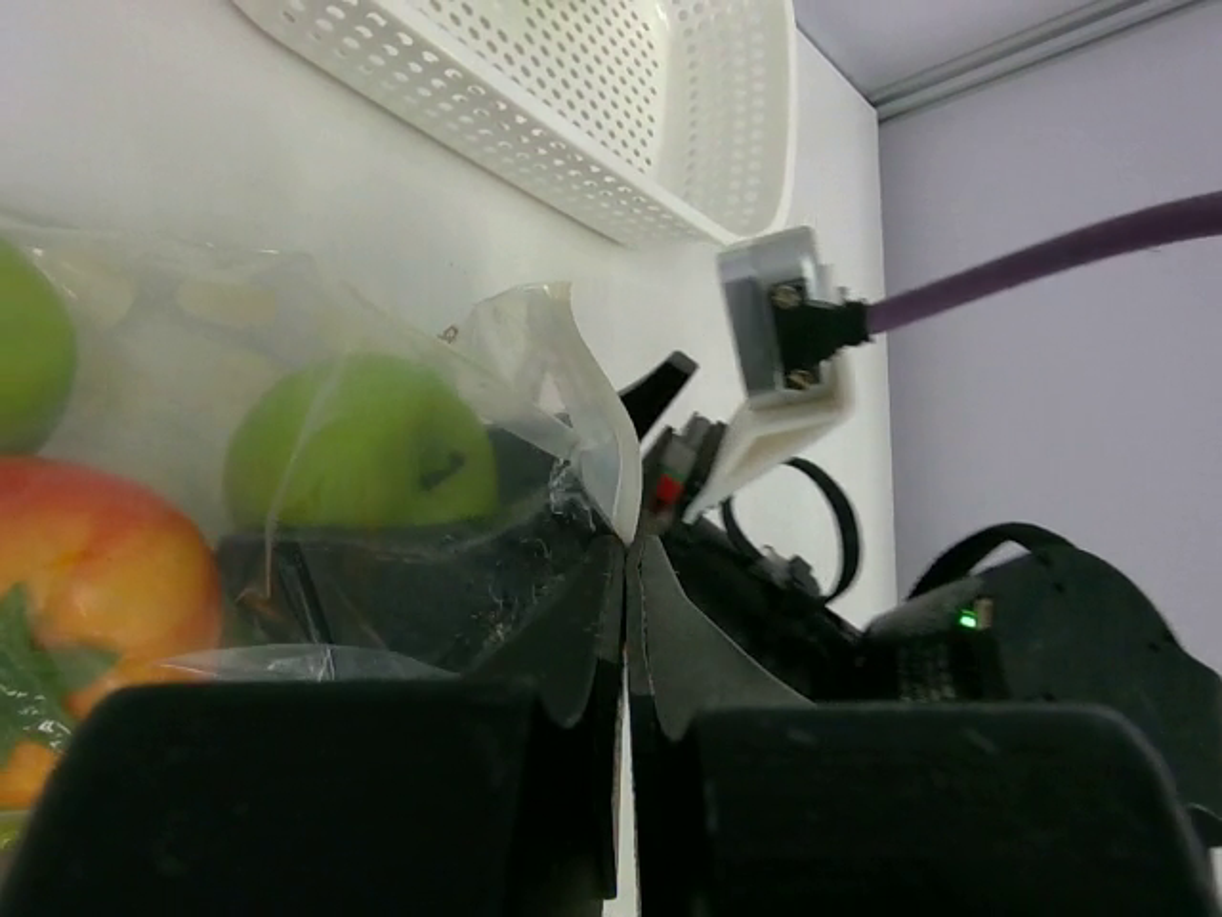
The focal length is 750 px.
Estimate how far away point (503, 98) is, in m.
0.29
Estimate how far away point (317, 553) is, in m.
0.20
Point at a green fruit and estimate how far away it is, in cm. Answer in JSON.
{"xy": [35, 325], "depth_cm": 22.4}
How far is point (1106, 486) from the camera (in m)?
0.67
